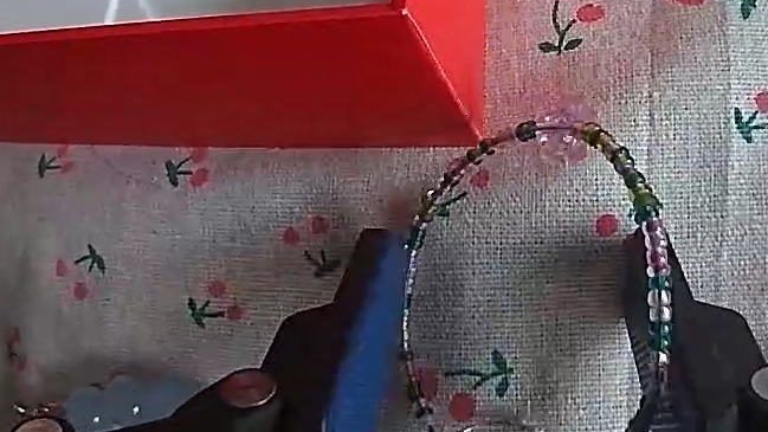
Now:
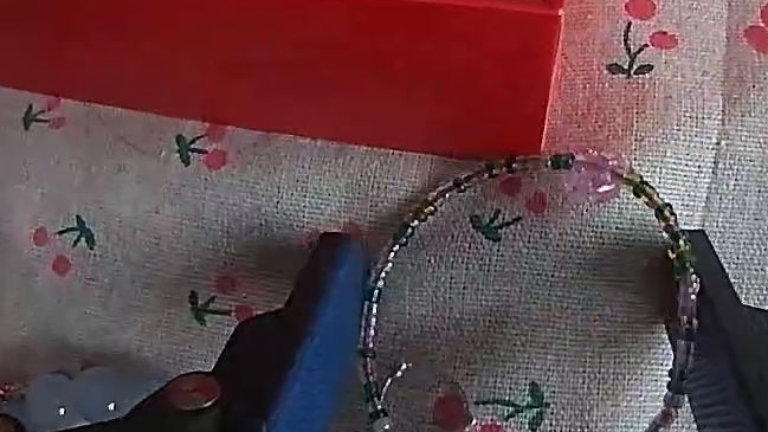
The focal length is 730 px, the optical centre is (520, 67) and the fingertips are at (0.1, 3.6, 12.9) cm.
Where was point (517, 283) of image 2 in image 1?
[470, 254]
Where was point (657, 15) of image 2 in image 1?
out of view
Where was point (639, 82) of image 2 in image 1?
[569, 56]
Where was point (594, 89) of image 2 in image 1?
[528, 68]
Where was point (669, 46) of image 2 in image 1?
[596, 17]
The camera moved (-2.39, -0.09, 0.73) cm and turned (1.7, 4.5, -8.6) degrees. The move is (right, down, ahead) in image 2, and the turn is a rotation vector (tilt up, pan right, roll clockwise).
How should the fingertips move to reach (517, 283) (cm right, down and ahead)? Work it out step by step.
Same point in image 1: (470, 254)
Lens distortion: small
With the camera's turn undone = (470, 254) rotated by (-1.7, -4.5, 8.6) degrees = (382, 265)
Shift in x = 382 - 517 = -135 px
Pixels from centre = 382 - 520 = -138 px
Depth = (focal length × move right - pixels from centre × move ahead) / shift = (730 × (-2.39) - (-138) × 0.73) / (-135) = (-1744.7 - (-100.74)) / (-135) = -1643.96 / (-135) = 12.2 cm
Right of the camera = (x - centre x) × depth / focal length = (517 - 520) × 12.2 / 730 = -0.1 cm
Down from the camera = (y - centre y) × depth / focal length = (283 - 67) × 12.2 / 730 = 3.6 cm
Offset = (right, down, depth) - fingertips = (-0.1, 3.6, 12.2) - (0.1, 3.6, 12.9) = (-0.2, 0.0, -0.7) cm
Between the fingers? yes
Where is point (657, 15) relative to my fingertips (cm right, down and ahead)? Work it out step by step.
Same point in image 1: out of view, so can't triangulate
Depth ≈ 14.1 cm
Right of the camera = (x - centre x) × depth / focal length = (657 - 520) × 14.1 / 730 = 2.6 cm
Down from the camera = (y - centre y) × depth / focal length = (15 - 67) × 14.1 / 730 = -1.0 cm
Offset = (right, down, depth) - fingertips = (2.6, -1.0, 14.1) - (0.1, 3.6, 12.9) = (2.5, -4.6, 1.2) cm
Between the fingers? no
